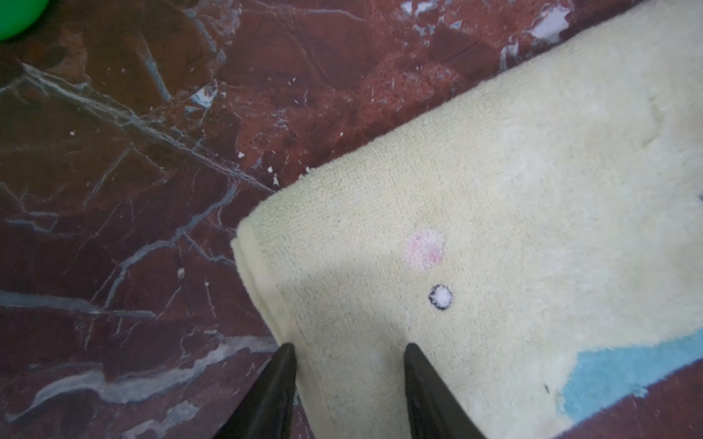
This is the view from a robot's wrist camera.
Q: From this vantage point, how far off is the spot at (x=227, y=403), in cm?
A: 11.0 centimeters
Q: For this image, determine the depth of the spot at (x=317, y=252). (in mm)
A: 93 millimeters
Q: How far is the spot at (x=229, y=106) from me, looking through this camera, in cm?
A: 12.0 centimeters
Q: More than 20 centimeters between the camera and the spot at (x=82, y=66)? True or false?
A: false
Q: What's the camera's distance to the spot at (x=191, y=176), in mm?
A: 118 millimeters
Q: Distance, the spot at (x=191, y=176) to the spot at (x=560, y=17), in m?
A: 0.194 meters
